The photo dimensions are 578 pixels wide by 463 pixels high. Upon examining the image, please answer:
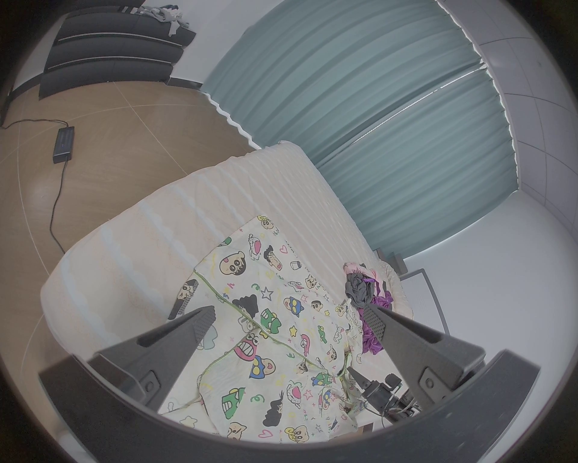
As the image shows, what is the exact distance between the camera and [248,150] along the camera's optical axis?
4.817ft

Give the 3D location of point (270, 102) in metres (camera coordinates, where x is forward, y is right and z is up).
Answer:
(1.296, -0.179, 1.300)

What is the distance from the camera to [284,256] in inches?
15.35

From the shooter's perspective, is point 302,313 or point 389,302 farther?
point 389,302

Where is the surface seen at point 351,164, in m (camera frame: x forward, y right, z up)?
(1.442, 0.634, 0.674)

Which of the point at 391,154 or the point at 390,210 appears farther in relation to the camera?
the point at 390,210

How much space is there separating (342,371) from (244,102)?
2.111m

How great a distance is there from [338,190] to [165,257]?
5.550ft

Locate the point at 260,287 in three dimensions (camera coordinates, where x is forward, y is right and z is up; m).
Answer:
(0.279, -0.053, -0.104)

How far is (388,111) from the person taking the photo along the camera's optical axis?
1.063 metres

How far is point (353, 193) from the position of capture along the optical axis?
1615mm

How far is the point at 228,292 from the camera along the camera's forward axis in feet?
0.753

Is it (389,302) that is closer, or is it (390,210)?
(389,302)

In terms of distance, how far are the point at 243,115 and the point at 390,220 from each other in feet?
6.815

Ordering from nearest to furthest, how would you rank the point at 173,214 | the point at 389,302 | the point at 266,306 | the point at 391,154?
the point at 173,214, the point at 266,306, the point at 389,302, the point at 391,154

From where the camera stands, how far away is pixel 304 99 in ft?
3.980

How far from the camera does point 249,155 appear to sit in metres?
0.559

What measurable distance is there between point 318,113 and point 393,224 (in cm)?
150.3

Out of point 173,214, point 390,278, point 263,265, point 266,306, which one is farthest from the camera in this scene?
point 390,278

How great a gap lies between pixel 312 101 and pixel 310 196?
1148mm

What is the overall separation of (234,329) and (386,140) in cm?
175.9

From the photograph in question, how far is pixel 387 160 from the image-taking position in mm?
1318

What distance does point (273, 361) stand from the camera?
0.696 feet
